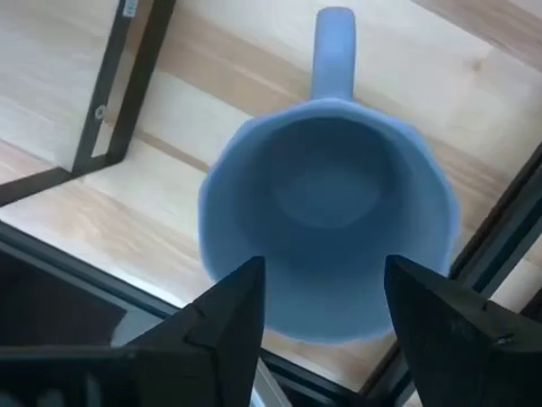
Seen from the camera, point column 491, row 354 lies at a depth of 6 centimetres.
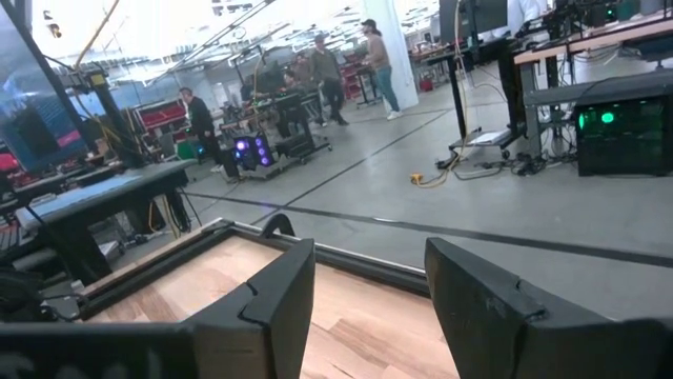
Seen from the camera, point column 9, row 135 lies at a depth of 103 centimetres.
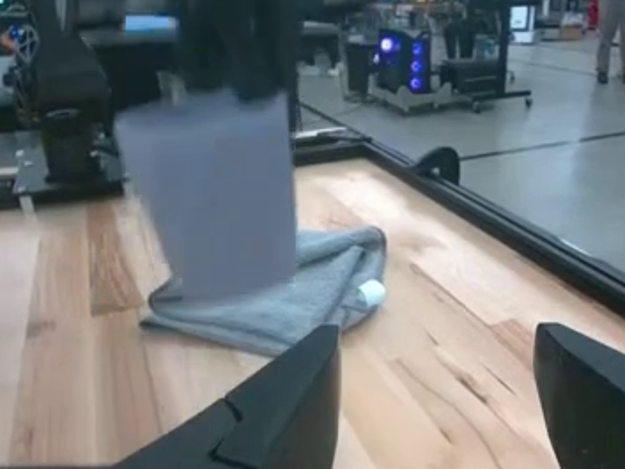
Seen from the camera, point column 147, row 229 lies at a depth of 61 centimetres.
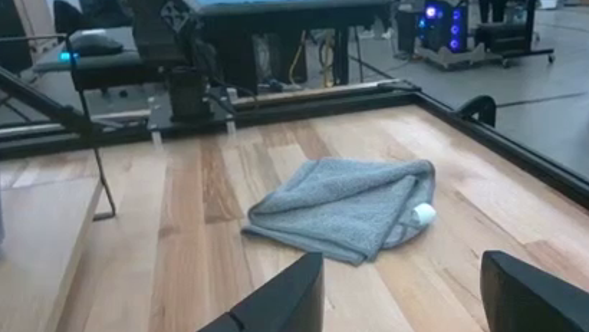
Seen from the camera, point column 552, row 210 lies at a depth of 43 centimetres.
